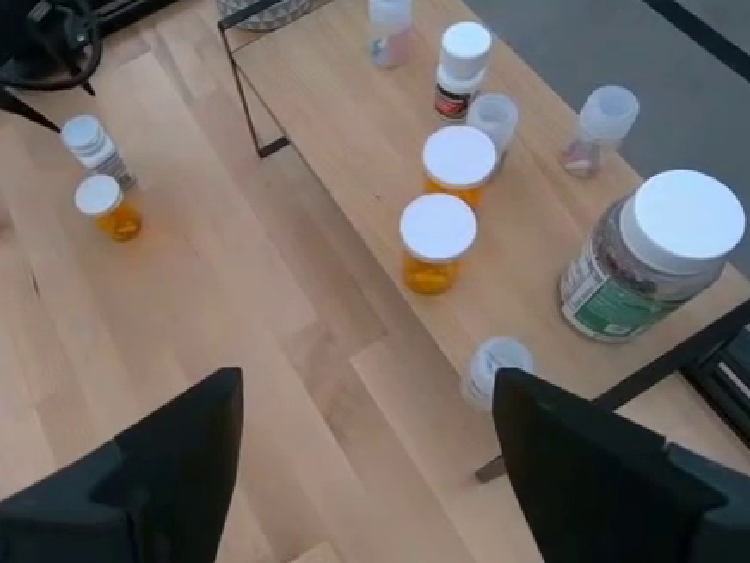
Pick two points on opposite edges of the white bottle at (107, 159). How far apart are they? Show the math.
Actual span: about 9.6 cm
Edges: (68, 120), (133, 185)
Span in pixels = sqrt((133 - 68)^2 + (185 - 120)^2) = 92 px
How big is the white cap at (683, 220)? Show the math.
Actual span: about 5.4 cm
Edges: (647, 264), (716, 182)
Span in pixels = sqrt((716 - 647)^2 + (264 - 182)^2) = 107 px
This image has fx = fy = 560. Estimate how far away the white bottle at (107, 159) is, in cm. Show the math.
Distance = focal length * actual span / span in pixels = 560 * 9.6 / 92 = 58.4 cm
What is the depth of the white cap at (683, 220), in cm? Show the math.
Distance = focal length * actual span / span in pixels = 560 * 5.4 / 107 = 28.3 cm
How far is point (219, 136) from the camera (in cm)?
63.9
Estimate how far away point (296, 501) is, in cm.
47.0
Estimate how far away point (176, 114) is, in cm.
65.8
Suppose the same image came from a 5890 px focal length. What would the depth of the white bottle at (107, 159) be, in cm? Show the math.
Distance = focal length * actual span / span in pixels = 5890 * 9.6 / 92 = 614.6 cm
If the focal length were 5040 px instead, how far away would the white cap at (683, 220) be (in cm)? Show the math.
Distance = focal length * actual span / span in pixels = 5040 * 5.4 / 107 = 254.4 cm
